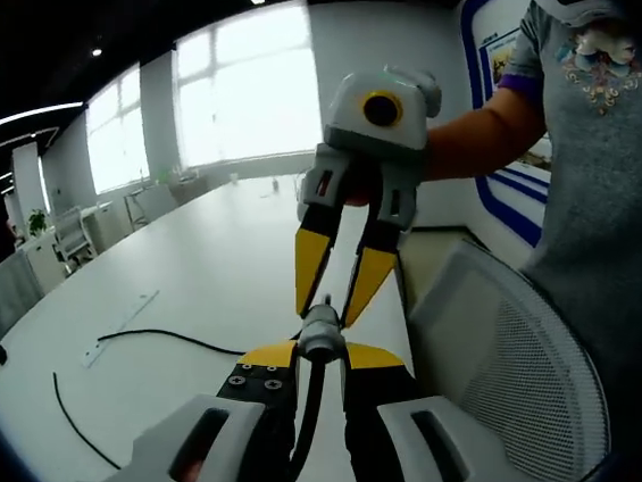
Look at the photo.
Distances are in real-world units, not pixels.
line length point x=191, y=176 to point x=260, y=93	4.2 ft
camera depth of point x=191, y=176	8.5 ft
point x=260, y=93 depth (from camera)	7.4 ft
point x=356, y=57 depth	6.3 ft
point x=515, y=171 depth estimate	4.7 ft
